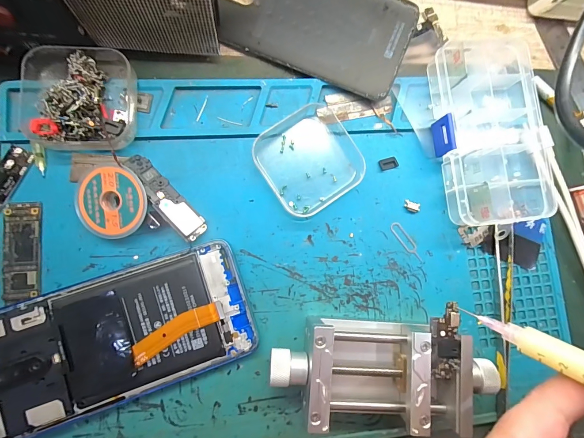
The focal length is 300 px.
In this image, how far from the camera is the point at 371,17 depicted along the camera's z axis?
21.2 cm

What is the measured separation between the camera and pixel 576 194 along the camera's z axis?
22.6 cm

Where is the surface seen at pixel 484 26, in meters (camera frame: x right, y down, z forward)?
(0.158, -0.158, 0.245)

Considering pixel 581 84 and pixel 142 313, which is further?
pixel 581 84

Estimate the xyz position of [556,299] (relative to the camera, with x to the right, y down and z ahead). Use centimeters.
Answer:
(19.4, 5.9, 21.9)

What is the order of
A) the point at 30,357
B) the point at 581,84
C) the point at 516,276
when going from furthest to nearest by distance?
the point at 581,84 > the point at 516,276 > the point at 30,357

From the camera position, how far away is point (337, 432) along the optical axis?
0.19m

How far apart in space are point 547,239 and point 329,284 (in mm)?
169

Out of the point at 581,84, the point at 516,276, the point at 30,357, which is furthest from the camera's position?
the point at 581,84

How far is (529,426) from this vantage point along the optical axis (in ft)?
0.44

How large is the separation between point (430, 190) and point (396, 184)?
2.6 centimetres

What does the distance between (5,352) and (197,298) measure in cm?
10.9

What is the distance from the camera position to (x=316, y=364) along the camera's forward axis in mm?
167

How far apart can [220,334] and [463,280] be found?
0.17m

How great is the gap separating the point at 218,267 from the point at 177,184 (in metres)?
0.06

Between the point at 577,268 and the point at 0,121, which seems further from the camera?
the point at 577,268

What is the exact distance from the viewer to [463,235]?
21.8 centimetres

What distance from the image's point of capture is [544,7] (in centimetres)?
23.3

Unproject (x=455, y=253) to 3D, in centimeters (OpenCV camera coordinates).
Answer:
(11.8, 2.5, 21.6)

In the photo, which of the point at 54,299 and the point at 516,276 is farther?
the point at 516,276

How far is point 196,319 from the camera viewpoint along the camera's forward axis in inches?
7.27

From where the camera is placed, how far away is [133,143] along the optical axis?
197mm
